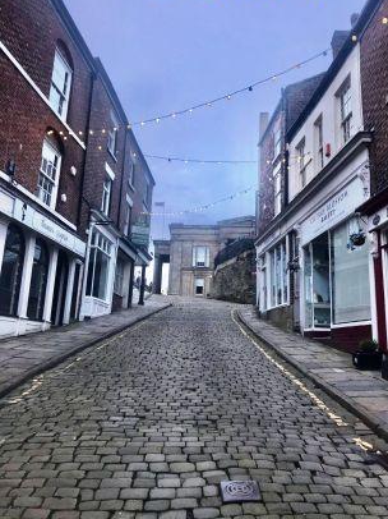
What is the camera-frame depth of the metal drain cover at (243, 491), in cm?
429.7
